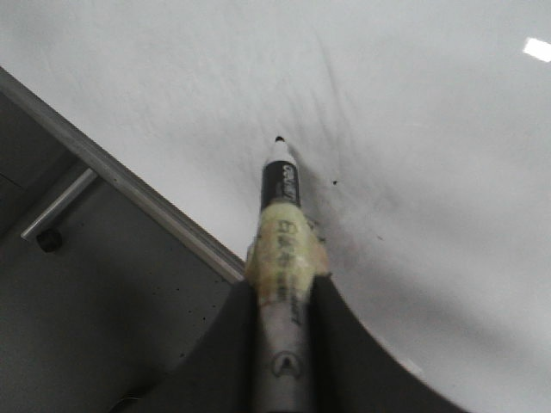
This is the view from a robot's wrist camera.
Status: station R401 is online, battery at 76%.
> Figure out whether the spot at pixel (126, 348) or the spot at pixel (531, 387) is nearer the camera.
The spot at pixel (531, 387).
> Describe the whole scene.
A marker is held in a dark gripper at the bottom of the view, over a white surface with some faint smudges and small dark specks. The edge of the surface runs diagonally across the left side. Beyond it is a dark grey floor, with a metal bar at the left.
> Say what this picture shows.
A gripper is holding a marker with its tip pointing away, above a white tabletop.
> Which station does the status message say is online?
The station that is online is R401.
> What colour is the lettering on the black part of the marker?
White
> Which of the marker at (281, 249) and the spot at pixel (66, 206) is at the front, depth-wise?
The marker at (281, 249).
